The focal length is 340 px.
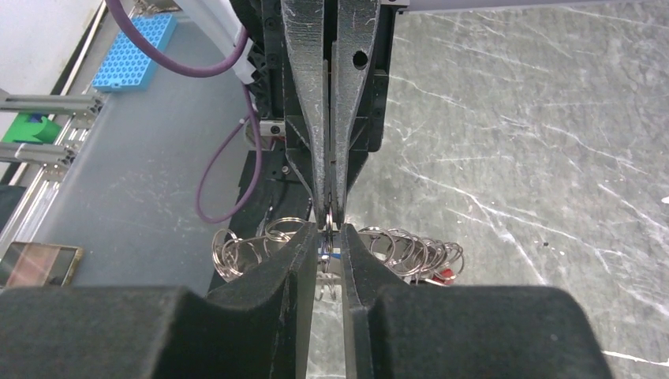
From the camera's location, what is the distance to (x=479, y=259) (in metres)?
0.418

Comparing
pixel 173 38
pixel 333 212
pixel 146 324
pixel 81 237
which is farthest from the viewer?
pixel 173 38

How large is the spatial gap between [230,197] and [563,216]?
46.1 centimetres

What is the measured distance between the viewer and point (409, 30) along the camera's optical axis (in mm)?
595

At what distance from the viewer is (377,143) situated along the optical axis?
22.1 cm

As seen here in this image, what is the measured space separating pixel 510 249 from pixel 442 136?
0.181 metres

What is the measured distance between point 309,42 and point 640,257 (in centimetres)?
43.8

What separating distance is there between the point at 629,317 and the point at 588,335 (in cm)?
45.2

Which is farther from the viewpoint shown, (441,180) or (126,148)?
(126,148)

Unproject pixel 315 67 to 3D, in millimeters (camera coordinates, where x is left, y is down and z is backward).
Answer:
(12, -58, -165)

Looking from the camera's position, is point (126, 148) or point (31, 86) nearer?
point (126, 148)

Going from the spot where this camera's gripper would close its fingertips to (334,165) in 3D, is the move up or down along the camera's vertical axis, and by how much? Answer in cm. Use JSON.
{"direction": "up", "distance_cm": 2.9}

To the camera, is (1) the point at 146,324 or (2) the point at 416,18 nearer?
(1) the point at 146,324

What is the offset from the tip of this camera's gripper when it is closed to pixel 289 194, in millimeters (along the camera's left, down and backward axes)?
(71, -9, -364)

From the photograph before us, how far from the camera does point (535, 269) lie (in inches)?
15.71

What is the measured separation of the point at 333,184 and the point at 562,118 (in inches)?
17.65

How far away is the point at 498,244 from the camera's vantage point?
42.0 centimetres

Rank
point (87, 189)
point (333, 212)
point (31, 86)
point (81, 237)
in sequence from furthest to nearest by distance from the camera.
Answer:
point (31, 86), point (87, 189), point (81, 237), point (333, 212)

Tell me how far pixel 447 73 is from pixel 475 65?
0.043m

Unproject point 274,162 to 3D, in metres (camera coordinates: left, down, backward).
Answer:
(0.104, -0.040, -0.538)

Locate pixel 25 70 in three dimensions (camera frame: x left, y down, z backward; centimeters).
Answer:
(171.2, -63.6, -184.2)

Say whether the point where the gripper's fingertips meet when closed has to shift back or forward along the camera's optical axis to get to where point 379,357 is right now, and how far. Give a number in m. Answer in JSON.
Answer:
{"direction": "back", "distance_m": 0.113}

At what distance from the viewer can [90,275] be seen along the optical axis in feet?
1.770

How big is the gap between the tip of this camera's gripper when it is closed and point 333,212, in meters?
0.009

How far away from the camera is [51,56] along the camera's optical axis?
1991 millimetres

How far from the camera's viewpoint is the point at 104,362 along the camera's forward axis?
0.096 feet

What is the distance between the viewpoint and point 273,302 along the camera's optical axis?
0.066m
